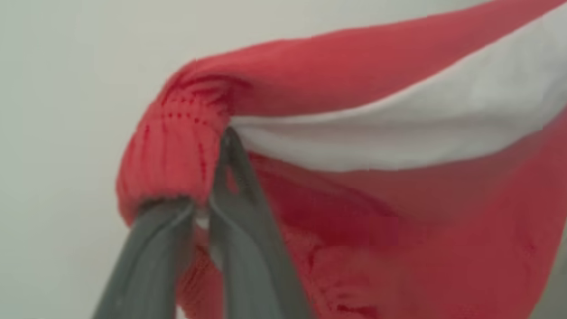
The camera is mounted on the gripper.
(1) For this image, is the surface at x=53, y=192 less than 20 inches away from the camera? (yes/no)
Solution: yes
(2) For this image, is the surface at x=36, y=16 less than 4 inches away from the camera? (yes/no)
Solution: no
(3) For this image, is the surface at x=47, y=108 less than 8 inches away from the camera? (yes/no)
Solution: no
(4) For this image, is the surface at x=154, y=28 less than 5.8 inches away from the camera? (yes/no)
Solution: no
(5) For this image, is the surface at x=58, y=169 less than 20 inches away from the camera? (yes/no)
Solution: yes
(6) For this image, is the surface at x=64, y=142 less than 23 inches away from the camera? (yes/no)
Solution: yes
